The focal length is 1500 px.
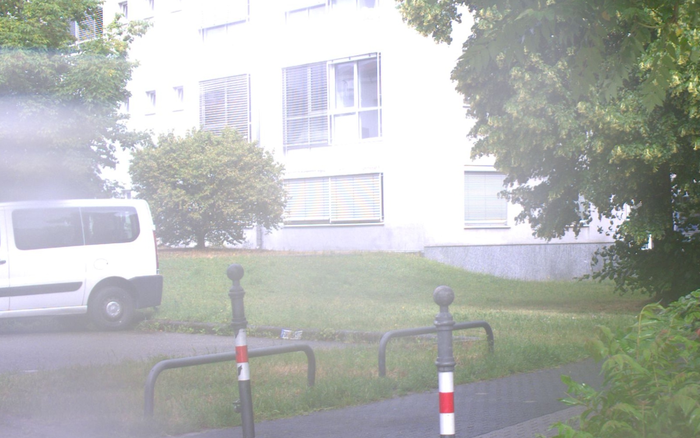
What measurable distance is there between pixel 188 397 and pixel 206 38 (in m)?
35.5

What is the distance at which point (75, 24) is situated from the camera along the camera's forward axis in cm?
3154

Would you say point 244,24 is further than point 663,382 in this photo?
Yes

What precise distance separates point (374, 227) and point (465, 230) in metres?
2.80

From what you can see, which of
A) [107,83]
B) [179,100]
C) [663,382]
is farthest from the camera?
[179,100]

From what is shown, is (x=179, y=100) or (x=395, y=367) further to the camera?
(x=179, y=100)

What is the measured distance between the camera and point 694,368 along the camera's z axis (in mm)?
5911

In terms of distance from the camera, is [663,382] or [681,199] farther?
[681,199]

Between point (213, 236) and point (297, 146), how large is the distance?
197 inches

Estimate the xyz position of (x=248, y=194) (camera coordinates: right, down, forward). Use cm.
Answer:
(-251, -60, 3713)

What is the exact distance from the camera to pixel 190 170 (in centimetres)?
3708

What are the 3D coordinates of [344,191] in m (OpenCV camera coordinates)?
(-0.15, -0.73, 40.35)

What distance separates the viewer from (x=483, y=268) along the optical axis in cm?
3798

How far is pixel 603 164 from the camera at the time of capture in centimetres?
2339

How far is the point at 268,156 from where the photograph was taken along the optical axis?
37492mm

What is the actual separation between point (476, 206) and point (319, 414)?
27.3 metres

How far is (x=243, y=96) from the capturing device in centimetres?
4455

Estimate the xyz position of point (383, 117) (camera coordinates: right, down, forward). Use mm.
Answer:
(907, -2745, 41080)

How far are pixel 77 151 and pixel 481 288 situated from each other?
28.5ft

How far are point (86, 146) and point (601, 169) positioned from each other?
10.5 meters

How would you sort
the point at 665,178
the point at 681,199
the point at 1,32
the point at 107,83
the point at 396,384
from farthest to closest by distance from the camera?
the point at 1,32
the point at 107,83
the point at 681,199
the point at 665,178
the point at 396,384

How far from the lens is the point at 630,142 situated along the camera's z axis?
20.3m

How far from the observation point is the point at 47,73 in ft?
103
